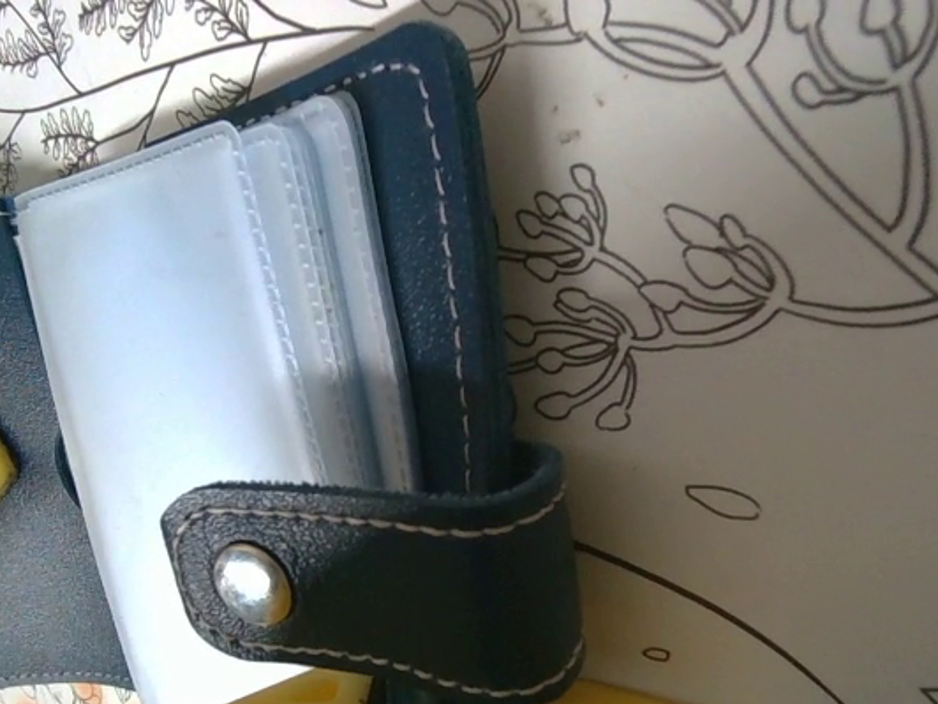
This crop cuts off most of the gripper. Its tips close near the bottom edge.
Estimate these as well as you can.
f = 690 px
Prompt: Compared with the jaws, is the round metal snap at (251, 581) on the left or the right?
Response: Left.

